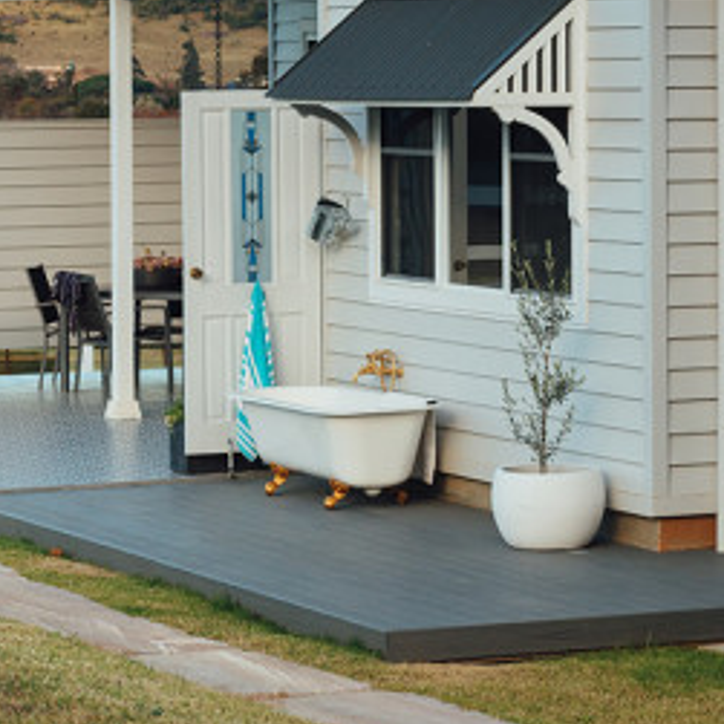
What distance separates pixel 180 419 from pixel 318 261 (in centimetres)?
123

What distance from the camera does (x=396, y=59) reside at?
12899 millimetres

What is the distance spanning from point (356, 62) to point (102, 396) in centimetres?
572

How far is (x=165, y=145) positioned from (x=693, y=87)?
8.96 metres

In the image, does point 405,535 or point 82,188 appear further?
point 82,188

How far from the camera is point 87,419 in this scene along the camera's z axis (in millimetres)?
16963

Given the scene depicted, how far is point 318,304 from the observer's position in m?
14.5

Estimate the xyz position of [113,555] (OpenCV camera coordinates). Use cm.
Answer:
(-111, 86, 1213)

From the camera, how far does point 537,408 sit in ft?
40.1

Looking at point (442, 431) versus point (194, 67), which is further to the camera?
point (194, 67)

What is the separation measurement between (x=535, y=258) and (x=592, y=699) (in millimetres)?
3553

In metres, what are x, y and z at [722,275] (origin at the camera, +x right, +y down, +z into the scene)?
(1.58, -0.38, 11.74)

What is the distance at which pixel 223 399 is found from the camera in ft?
46.9

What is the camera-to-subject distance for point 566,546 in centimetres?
1184

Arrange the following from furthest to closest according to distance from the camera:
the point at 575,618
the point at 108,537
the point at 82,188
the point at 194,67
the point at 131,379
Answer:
the point at 194,67, the point at 82,188, the point at 131,379, the point at 108,537, the point at 575,618

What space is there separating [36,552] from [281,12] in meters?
4.19

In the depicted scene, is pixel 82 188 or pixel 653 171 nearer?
pixel 653 171

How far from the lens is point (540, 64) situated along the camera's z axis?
472 inches

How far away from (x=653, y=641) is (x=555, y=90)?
278 cm

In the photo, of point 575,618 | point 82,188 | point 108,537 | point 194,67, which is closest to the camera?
point 575,618

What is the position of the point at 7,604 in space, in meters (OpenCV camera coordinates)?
(-1.34, 0.91, 10.25)

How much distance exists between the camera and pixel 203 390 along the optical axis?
559 inches

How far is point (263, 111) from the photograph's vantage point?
14.5 meters
